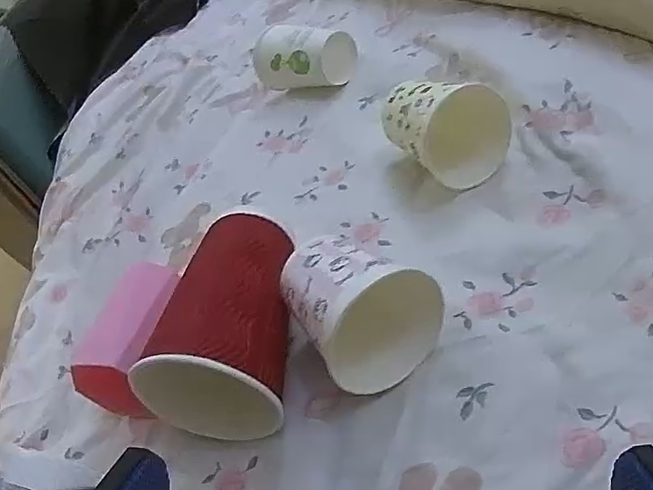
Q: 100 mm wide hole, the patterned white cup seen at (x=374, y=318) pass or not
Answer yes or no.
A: Yes.
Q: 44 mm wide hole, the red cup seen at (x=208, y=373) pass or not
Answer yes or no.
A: No.
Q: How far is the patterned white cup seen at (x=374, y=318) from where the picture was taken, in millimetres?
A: Approx. 271 mm.
